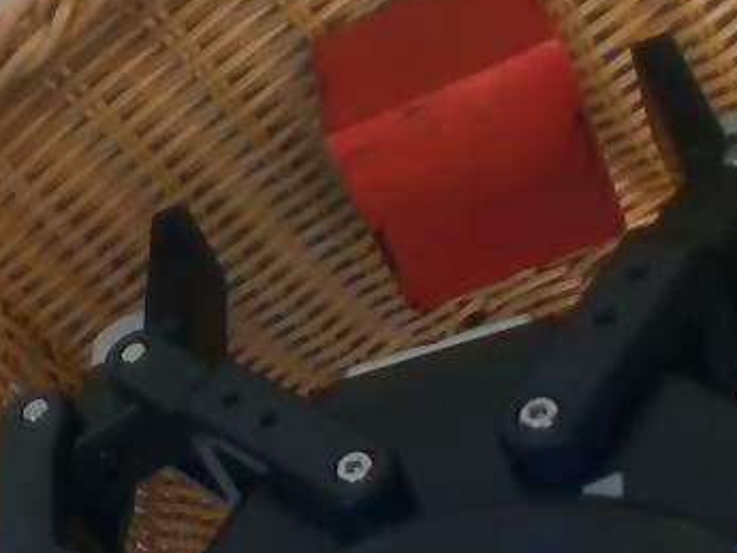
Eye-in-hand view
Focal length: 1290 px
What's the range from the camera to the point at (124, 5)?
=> Maybe 29.7 cm.
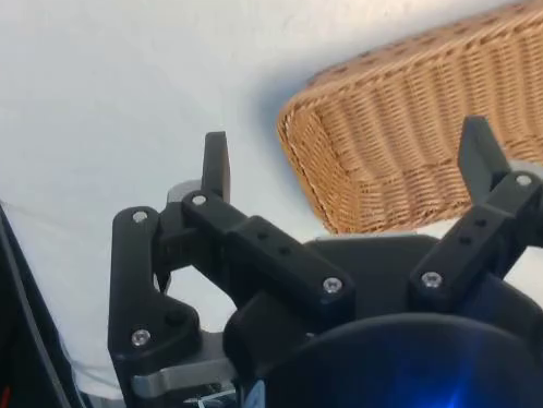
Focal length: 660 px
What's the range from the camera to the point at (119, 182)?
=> Maybe 68.0 cm.
